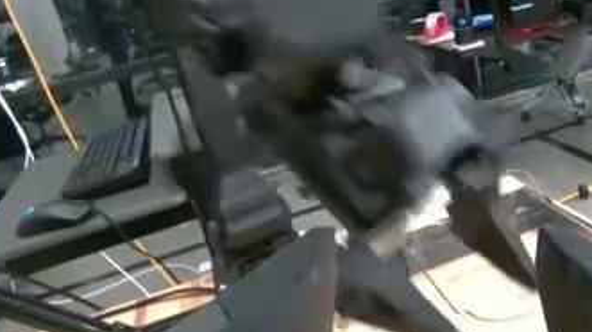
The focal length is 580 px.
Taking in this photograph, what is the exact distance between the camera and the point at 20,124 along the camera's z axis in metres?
3.601

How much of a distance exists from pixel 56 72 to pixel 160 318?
3.188 m

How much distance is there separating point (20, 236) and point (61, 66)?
9.383 feet

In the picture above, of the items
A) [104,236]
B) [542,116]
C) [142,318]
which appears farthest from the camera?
[542,116]

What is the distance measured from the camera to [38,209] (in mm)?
1010

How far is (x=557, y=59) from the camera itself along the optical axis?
3.234 m

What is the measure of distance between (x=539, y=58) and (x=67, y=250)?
3515mm

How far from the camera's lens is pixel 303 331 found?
0.268 feet

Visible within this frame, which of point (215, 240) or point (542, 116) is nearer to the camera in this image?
point (215, 240)

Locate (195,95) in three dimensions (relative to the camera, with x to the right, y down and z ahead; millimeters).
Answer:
(-100, -74, 620)

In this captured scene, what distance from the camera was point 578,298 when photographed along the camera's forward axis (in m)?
0.082

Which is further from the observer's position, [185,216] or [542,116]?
[542,116]

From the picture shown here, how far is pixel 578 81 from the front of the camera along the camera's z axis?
3.439 meters

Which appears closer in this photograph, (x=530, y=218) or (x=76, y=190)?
(x=530, y=218)

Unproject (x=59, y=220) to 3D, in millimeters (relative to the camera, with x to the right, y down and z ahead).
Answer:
(-370, 86, 992)

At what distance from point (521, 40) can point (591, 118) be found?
4.292 feet

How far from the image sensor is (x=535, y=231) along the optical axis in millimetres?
713

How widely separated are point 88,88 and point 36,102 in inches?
11.98

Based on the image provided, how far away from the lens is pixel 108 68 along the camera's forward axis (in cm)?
362.6

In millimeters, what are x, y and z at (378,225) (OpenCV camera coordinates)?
(43, 31, 296)

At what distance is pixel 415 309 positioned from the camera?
294 millimetres

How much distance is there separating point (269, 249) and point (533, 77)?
359.1 cm

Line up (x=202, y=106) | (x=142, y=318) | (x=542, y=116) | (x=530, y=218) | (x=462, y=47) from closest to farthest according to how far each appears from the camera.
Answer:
(x=202, y=106)
(x=530, y=218)
(x=142, y=318)
(x=462, y=47)
(x=542, y=116)
